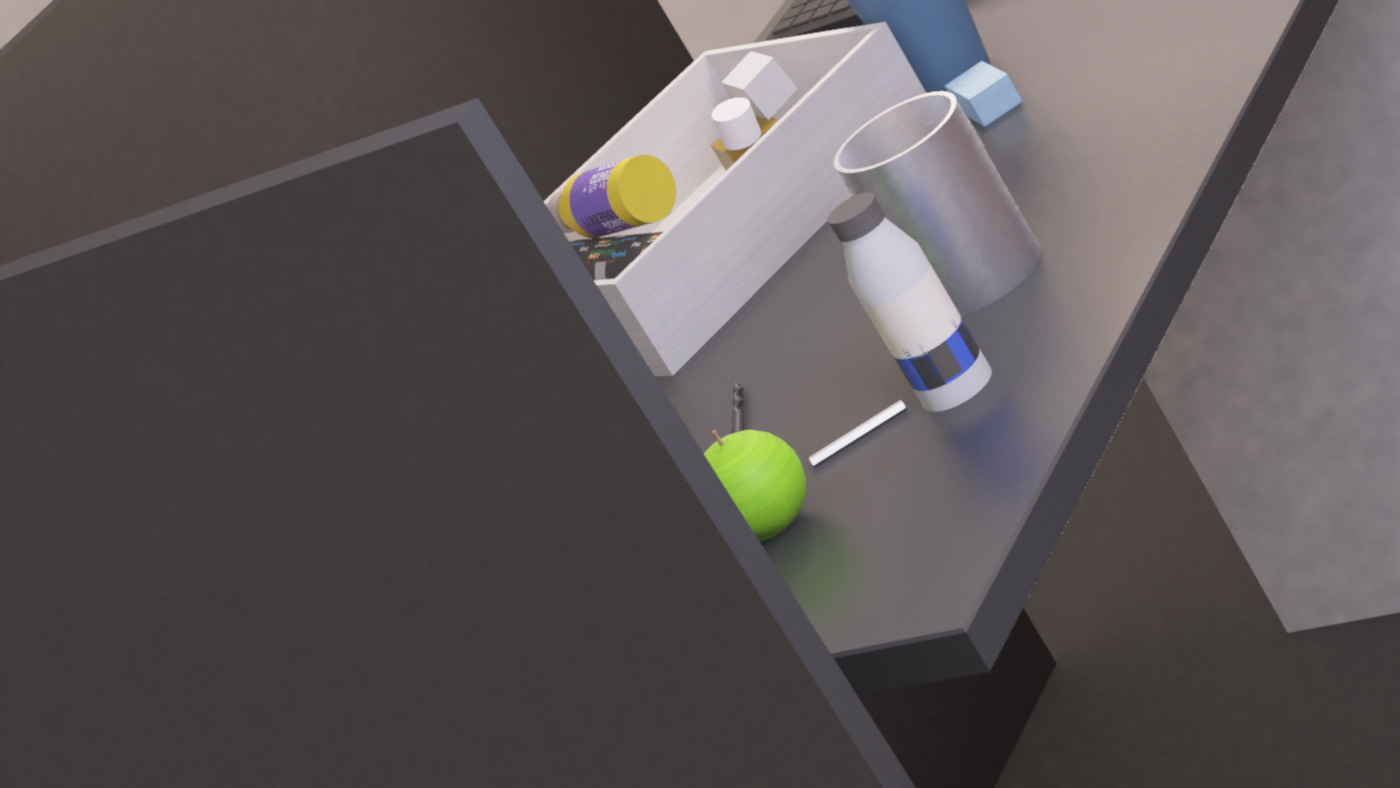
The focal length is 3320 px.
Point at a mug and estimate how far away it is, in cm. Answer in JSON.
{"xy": [943, 196], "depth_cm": 196.7}
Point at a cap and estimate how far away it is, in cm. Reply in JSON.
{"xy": [736, 123], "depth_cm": 229.8}
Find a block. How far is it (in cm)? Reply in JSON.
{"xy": [984, 93], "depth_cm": 223.4}
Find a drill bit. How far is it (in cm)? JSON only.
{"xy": [737, 409], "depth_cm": 204.9}
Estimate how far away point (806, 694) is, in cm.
156.4
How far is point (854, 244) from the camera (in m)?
1.871
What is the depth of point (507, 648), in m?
1.632
